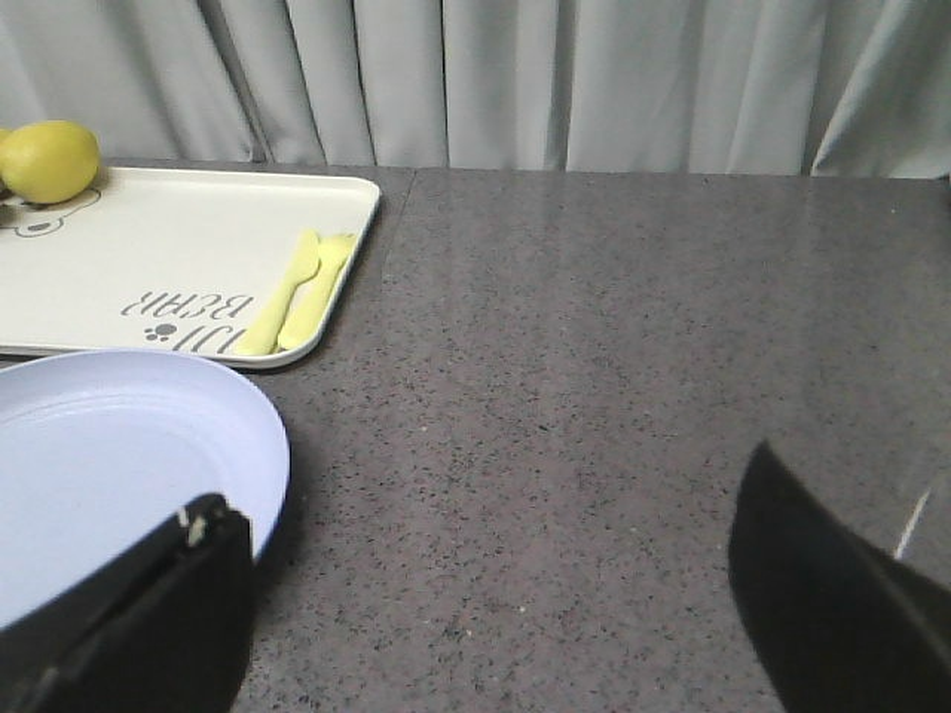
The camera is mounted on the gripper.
- the plate at <121, 476> observed depth: 385 millimetres
- the plate at <121, 476> horizontal side vs hand: Left
